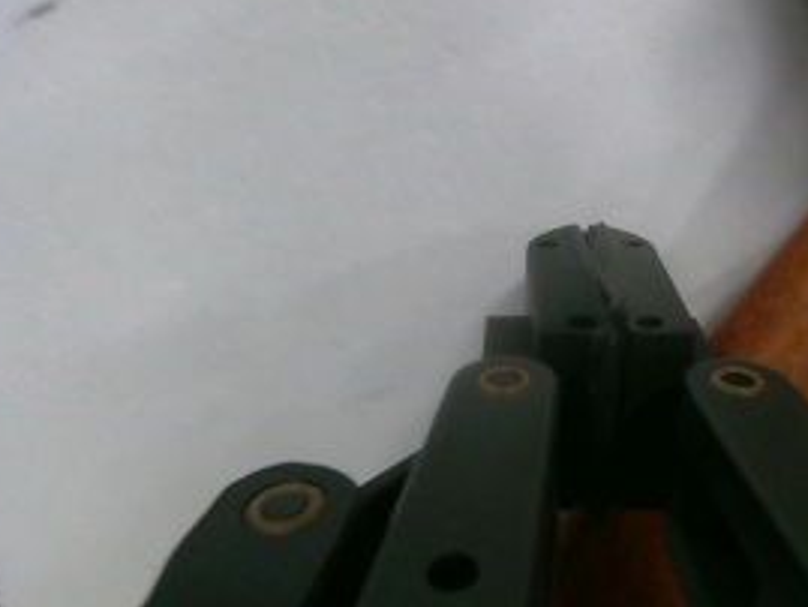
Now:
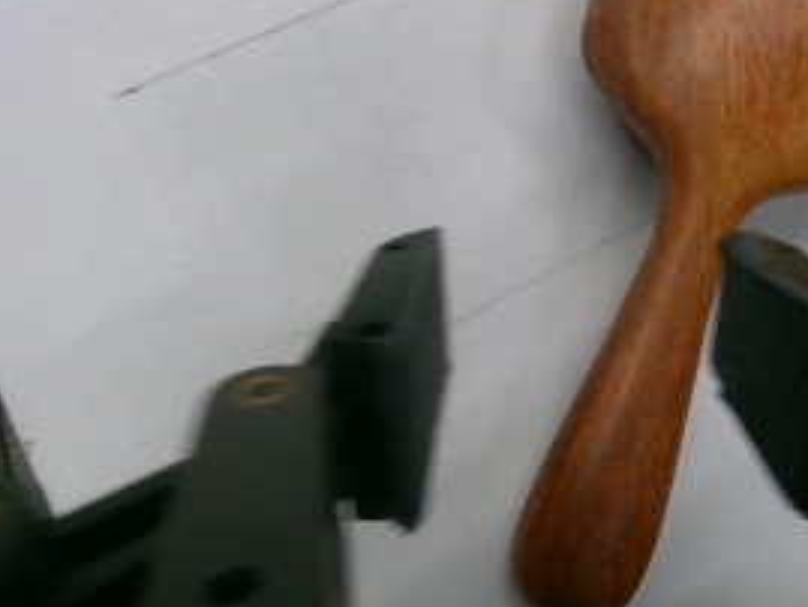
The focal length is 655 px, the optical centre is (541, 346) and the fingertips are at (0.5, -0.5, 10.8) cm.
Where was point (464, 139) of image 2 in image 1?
[582, 70]
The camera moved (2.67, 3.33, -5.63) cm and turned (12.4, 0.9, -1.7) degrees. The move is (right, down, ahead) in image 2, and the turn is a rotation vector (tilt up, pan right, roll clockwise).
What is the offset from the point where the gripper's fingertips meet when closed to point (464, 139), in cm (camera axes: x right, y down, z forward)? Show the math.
Same point in image 1: (582, 70)
Lens distortion: small
Corrected for the turn = (582, 70) rotated by (-12.4, -0.9, 1.7) degrees = (575, 226)
Parallax in x = 575 - 464 = 111 px
Pixels from centre = 575 - 541 = 34 px
Depth = (focal length · move right - pixels from centre · move ahead) / parallax = (655 · 2.67 - 34 · (-5.63)) / 111 = (1748.85 - (-191.42)) / 111 = 1940.27 / 111 = 17.5 cm
Right of the camera = (x - centre x) · depth / focal length = (464 - 541) · 17.5 / 655 = -2.1 cm
Down from the camera = (y - centre y) · depth / focal length = (139 - 346) · 17.5 / 655 = -5.5 cm
From the fingertips = (right, down, depth) - fingertips = (-2.1, -5.5, 17.5) - (0.5, -0.5, 10.8) = (-2.6, -5.0, 6.7) cm
Between the fingers? no
